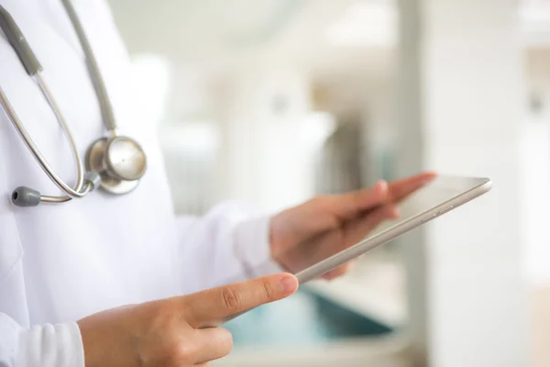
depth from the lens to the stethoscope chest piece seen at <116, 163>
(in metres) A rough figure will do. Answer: 0.54 m
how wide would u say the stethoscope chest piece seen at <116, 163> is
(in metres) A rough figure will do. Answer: 0.04 m
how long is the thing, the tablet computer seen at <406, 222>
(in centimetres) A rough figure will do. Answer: 21 cm
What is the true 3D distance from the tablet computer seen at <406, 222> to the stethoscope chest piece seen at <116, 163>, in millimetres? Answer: 211 mm
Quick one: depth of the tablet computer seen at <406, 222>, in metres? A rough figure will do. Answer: 0.50 m
